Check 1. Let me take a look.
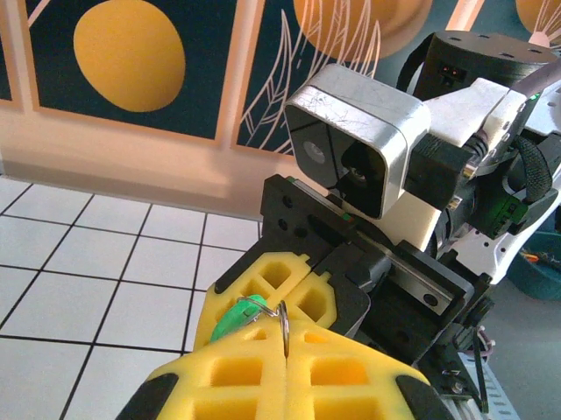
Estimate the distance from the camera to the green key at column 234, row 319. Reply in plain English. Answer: Maybe 12.3 centimetres.
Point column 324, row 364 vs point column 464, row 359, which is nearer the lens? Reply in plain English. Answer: Closer: point column 324, row 364
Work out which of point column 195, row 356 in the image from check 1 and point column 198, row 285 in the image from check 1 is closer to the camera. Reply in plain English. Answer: Point column 195, row 356 in the image from check 1 is nearer the lens.
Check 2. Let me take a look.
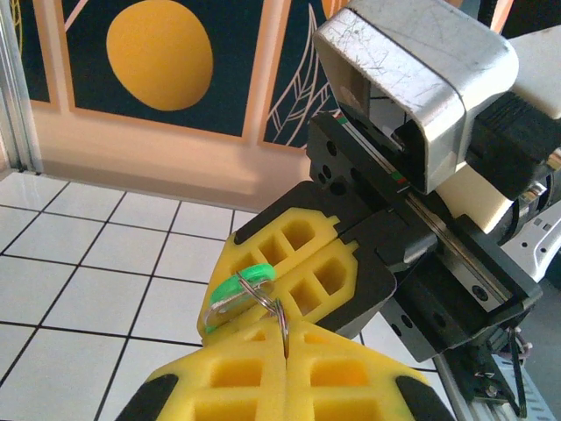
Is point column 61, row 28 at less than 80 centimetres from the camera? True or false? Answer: true
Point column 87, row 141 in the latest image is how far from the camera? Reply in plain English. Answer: I'd estimate 66.8 centimetres.
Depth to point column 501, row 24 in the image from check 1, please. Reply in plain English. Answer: Somewhere near 58.9 centimetres.
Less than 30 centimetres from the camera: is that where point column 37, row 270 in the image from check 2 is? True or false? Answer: false
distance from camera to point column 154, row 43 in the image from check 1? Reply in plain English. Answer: Point column 154, row 43 in the image from check 1 sits about 56.6 centimetres away.
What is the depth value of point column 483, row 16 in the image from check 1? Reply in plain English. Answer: Close to 58.1 centimetres.
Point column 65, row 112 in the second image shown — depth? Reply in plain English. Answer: It's roughly 63.5 centimetres from the lens.
